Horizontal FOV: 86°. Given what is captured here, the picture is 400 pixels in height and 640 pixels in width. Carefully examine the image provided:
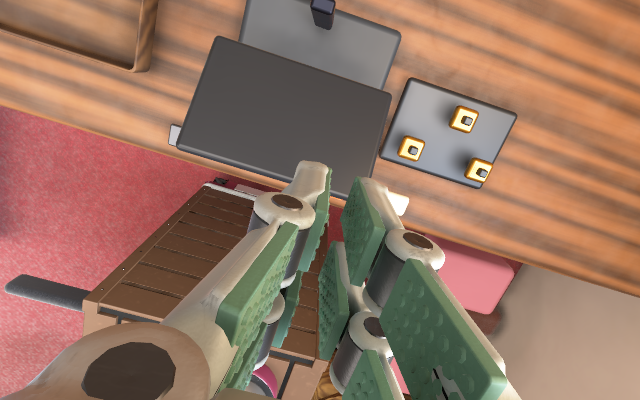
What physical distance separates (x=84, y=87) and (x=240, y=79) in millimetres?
335

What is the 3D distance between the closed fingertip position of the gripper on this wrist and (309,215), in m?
0.045

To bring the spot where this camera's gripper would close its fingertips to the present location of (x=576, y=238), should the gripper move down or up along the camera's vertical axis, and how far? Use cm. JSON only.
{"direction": "down", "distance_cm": 5.1}

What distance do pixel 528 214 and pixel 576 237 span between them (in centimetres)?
10.2

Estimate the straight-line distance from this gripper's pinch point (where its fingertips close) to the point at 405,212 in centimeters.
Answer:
48.6

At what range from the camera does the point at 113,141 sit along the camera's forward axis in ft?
4.665

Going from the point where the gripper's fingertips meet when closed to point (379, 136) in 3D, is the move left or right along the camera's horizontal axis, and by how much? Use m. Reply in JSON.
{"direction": "right", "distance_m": 0.062}

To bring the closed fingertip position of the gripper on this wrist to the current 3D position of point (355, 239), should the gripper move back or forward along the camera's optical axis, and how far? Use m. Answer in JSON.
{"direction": "back", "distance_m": 0.019}

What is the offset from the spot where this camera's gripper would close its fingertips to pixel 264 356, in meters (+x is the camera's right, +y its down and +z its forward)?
(-0.018, 0.029, -0.028)

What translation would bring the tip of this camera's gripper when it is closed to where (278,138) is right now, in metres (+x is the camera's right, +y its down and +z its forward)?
(-0.044, -0.080, 0.221)

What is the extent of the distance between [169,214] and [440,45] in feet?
4.502

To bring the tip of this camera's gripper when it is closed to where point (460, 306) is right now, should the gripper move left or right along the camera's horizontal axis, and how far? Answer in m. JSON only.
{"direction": "right", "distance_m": 0.027}

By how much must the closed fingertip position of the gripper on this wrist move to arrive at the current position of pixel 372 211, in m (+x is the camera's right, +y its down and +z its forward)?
(0.014, -0.014, -0.024)

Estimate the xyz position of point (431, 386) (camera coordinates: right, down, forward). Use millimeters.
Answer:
(21, 35, 65)

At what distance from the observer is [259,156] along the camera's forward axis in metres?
0.344

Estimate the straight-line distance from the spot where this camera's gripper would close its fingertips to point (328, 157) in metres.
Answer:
0.234

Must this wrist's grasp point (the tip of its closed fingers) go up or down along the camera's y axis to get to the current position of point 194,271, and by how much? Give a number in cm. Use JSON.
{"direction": "down", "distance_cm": 15.8}

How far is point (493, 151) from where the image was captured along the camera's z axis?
53.6 centimetres

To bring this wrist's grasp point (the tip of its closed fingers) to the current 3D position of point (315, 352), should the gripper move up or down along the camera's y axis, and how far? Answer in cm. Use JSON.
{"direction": "down", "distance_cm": 30.4}

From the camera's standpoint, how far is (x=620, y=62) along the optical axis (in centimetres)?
50.1
